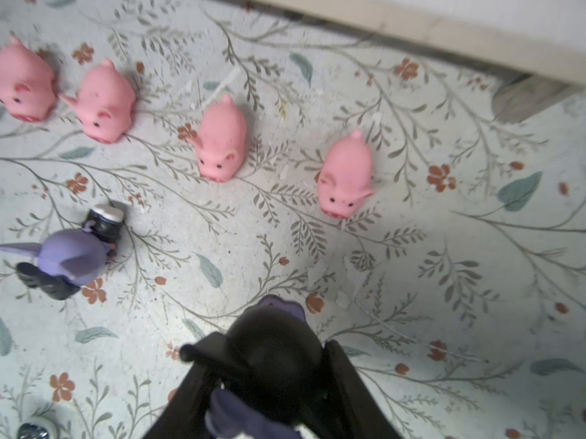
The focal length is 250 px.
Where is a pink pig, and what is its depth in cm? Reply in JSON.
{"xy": [106, 99], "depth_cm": 16.2}
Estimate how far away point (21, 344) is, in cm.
17.4
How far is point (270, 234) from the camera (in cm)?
17.1
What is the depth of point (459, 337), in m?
0.157
